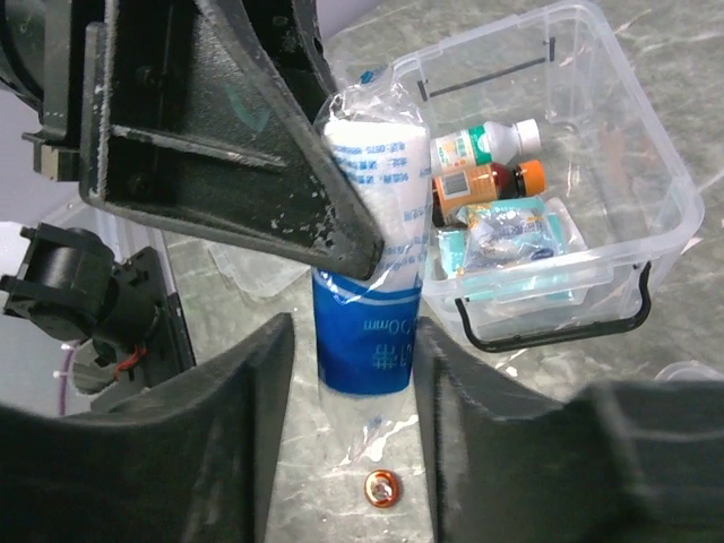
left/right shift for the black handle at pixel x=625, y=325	6.1 inches right
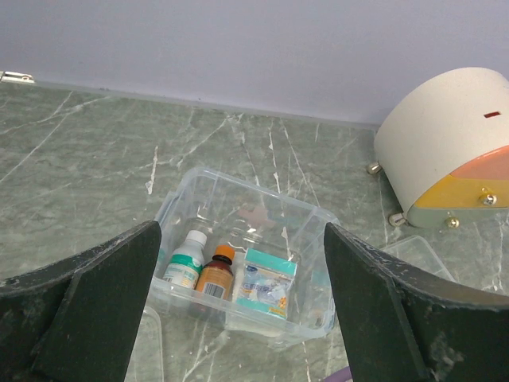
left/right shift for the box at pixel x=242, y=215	0.8 inches left
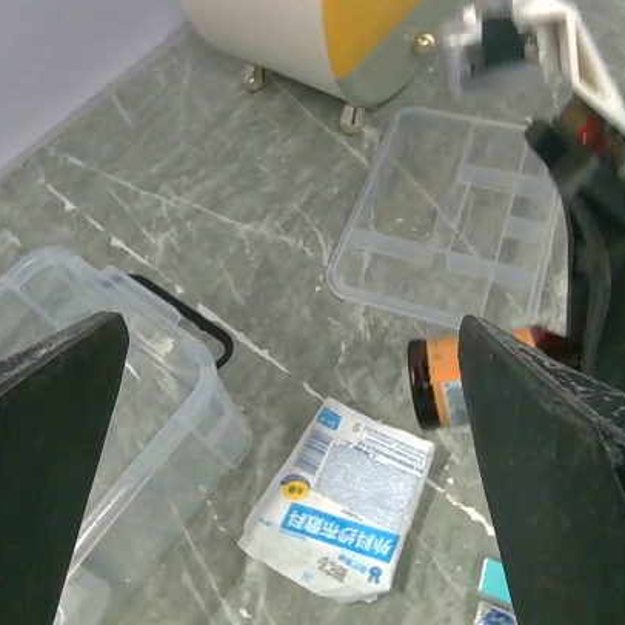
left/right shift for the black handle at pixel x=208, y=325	3.4 inches left
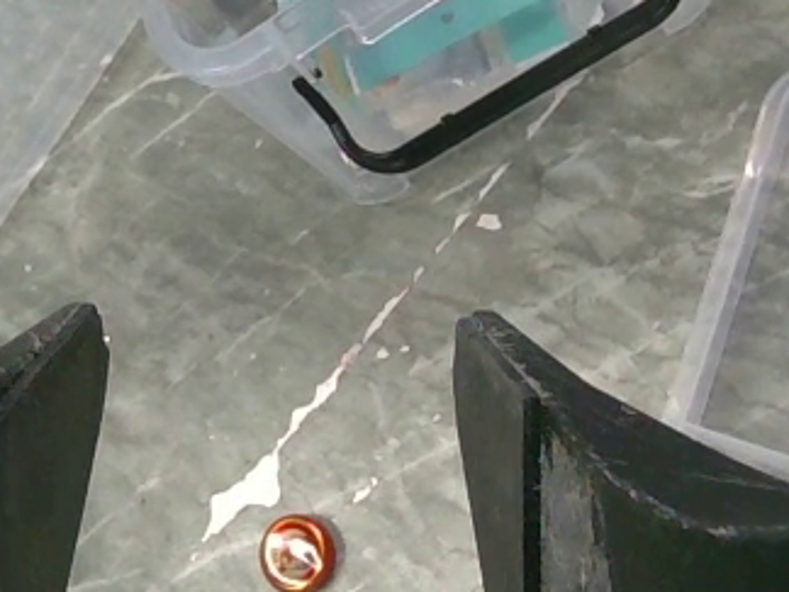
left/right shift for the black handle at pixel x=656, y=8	3.8 inches right
